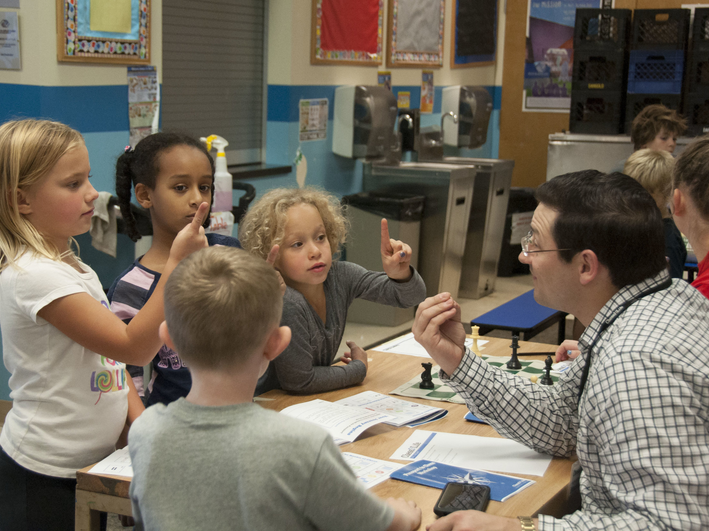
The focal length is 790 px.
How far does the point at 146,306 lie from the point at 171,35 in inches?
126

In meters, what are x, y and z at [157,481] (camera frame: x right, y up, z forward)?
(-0.27, -0.30, 1.10)

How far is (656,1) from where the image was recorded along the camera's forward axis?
6.95 m

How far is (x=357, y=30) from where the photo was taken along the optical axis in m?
5.65

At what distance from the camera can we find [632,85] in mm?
6121

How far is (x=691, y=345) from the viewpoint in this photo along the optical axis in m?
1.32

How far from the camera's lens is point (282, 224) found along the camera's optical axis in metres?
2.28

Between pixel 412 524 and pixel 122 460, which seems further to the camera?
pixel 122 460

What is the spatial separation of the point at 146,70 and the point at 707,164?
2749 mm

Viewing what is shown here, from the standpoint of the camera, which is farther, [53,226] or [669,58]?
[669,58]

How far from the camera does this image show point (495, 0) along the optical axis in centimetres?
757

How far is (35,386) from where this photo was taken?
163 cm

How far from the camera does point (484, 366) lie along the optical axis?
1.75 metres

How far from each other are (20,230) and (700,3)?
6621 mm

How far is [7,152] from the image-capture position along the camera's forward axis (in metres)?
1.67

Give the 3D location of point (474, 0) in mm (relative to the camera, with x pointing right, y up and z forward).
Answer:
(1090, 2413, 7191)

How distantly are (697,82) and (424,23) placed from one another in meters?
2.16

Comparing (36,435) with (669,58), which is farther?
(669,58)

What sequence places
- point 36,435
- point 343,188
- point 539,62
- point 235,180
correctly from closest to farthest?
point 36,435
point 235,180
point 343,188
point 539,62

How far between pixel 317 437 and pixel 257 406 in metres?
0.11

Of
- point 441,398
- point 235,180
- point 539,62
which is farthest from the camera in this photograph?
point 539,62

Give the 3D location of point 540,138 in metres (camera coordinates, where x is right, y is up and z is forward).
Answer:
(1.82, 1.25, 7.75)

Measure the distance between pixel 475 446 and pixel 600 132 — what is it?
16.4ft
